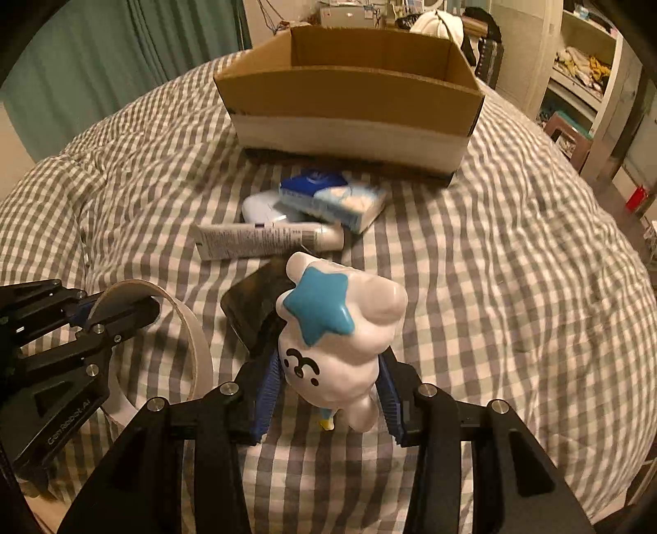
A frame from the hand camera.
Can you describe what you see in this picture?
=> A black gripper holds a white squishy toy over a checked cloth with a tube, a roll of tape, a small blue and white packet and an open cardboard box on it, while another gripper is visible at the left.
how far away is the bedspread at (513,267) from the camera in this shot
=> Approximately 6.8 inches.
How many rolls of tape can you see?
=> Just one
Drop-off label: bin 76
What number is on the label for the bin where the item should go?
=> The item should go in bin 76.
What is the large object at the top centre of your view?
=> An open cardboard box
